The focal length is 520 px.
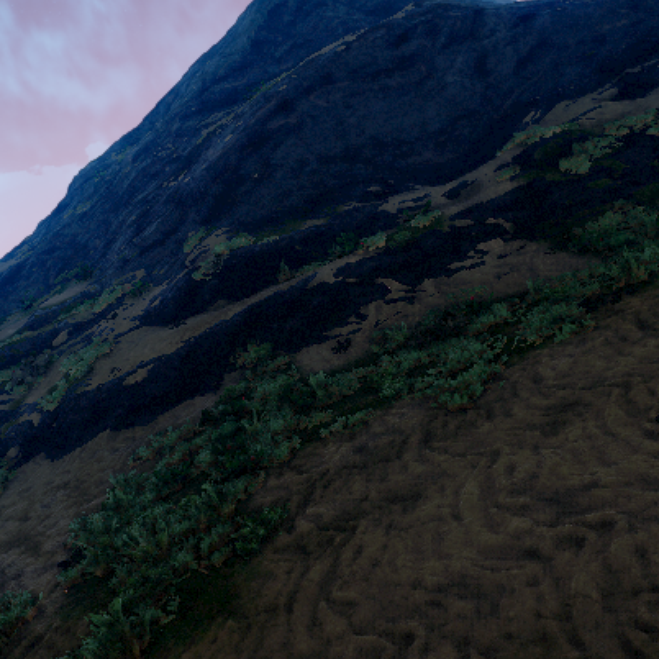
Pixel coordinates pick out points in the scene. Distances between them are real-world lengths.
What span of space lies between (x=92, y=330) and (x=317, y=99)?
12.3m

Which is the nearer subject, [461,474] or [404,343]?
[461,474]

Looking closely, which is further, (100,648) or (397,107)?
(397,107)

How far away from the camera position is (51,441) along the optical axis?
493 inches

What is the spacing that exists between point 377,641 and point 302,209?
15.1 meters

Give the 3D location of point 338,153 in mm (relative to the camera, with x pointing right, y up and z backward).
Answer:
(313, 6355, -18753)

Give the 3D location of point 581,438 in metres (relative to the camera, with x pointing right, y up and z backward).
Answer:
(2.05, -0.89, -4.30)

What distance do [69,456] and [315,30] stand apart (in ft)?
99.4

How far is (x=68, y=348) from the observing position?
54.9 ft

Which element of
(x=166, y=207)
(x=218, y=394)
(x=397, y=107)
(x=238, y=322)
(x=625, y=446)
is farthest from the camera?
(x=166, y=207)

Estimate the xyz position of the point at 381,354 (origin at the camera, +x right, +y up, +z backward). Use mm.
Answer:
(929, -455, -9513)

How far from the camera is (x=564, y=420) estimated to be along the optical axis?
15.3 ft

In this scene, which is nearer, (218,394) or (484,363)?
(484,363)

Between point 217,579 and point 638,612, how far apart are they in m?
3.29

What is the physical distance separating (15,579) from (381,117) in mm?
18307

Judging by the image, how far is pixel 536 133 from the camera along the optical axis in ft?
47.7

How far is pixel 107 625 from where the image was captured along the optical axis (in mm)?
3956

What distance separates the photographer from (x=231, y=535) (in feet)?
16.9

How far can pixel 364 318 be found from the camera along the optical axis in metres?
11.0

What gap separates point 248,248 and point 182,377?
474 cm

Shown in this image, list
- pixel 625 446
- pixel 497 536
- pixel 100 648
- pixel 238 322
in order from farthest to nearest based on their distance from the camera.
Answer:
pixel 238 322
pixel 100 648
pixel 625 446
pixel 497 536

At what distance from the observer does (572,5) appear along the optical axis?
1992 cm

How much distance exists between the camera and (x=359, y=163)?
1831 cm
